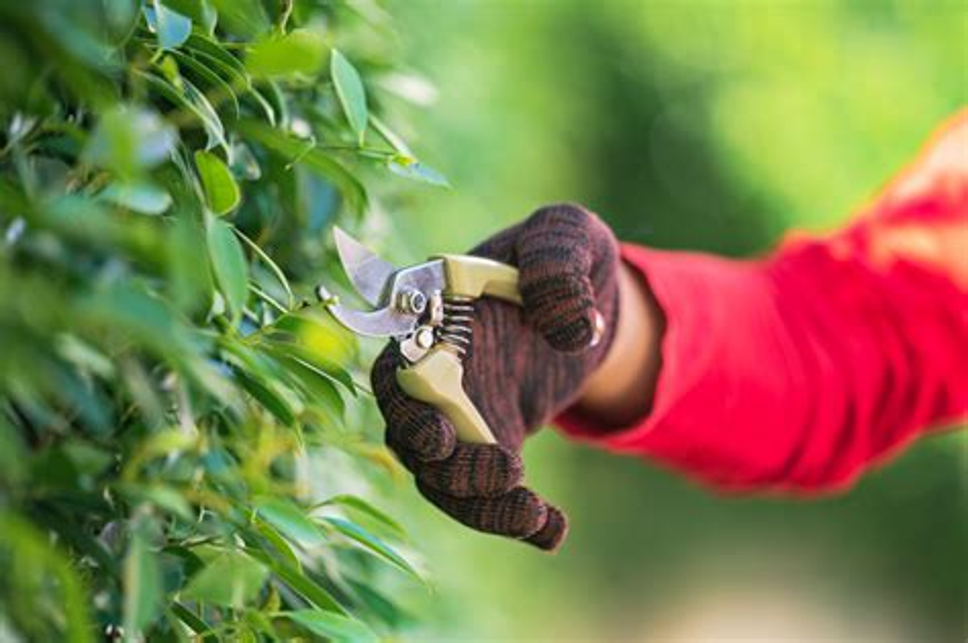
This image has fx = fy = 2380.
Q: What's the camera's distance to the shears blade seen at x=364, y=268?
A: 98.8 cm
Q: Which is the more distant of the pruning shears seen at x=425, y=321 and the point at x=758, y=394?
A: the point at x=758, y=394
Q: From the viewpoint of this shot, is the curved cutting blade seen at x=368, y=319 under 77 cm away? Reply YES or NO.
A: NO
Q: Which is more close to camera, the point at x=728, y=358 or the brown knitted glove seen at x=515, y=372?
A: the brown knitted glove seen at x=515, y=372
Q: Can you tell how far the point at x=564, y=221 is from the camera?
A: 109.3 cm
